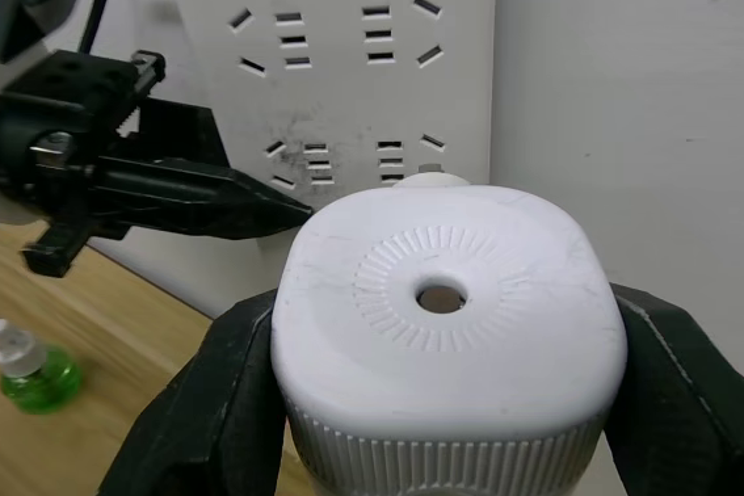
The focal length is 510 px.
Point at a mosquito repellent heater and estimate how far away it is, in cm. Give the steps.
Position in the image: (448, 340)
Endpoints: (288, 415), (621, 315)
Size in the image = √((621 − 288)² + (415 − 315)²) = 348 px
Physical size ≈ 5.2 cm
Depth = focal length × physical size / size in the image = 510 × 5.2 / 348 = 7.6 cm
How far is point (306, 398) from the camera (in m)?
0.07
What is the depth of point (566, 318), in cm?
7.6
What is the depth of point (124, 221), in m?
0.17
